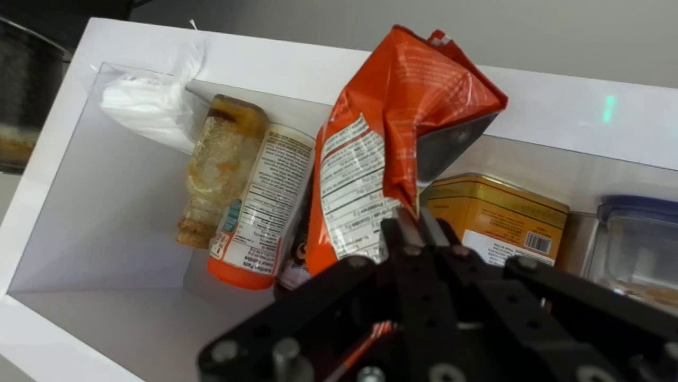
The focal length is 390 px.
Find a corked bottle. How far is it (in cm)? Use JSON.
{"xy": [236, 123], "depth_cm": 30.5}
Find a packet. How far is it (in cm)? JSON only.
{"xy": [417, 92], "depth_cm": 16.1}
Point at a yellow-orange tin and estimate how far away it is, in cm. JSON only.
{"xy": [507, 222], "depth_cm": 29.1}
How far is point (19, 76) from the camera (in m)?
0.352
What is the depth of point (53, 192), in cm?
33.4
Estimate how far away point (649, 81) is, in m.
0.385
